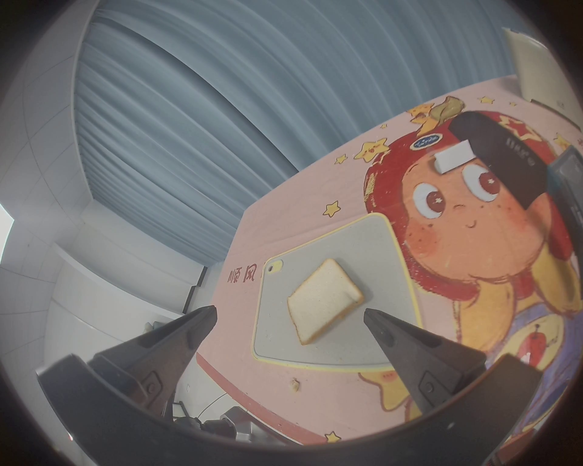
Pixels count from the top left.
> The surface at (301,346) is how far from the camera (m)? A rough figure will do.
About 0.19 metres from the camera.
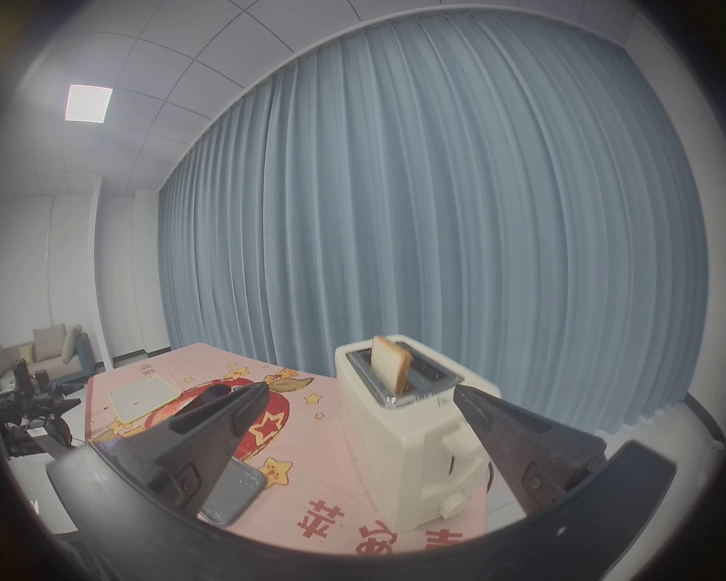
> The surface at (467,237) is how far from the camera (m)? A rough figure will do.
About 0.79 metres from the camera.
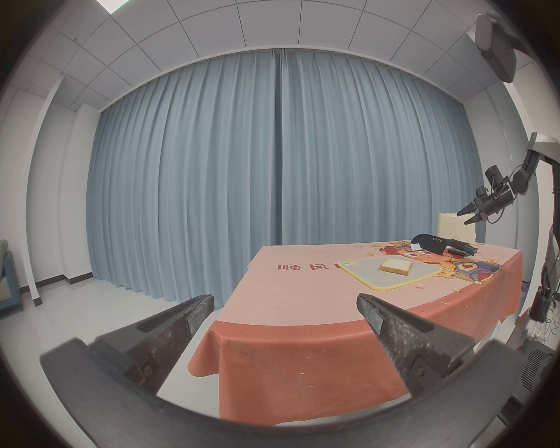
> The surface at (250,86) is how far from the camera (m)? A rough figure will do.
About 1.17 metres from the camera.
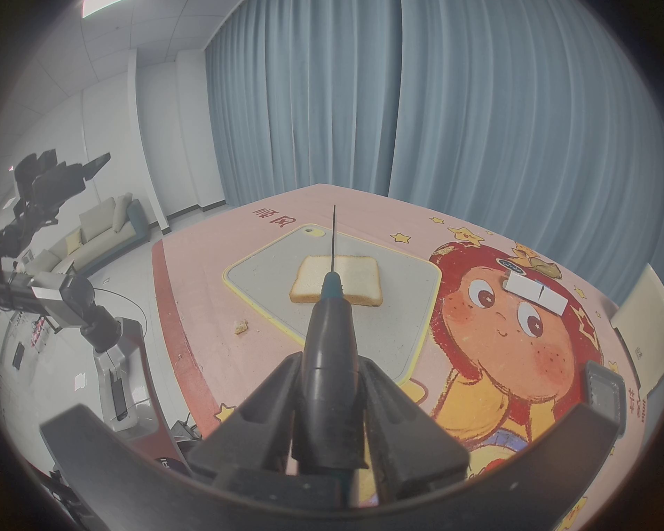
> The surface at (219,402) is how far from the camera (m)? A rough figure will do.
About 0.11 metres from the camera.
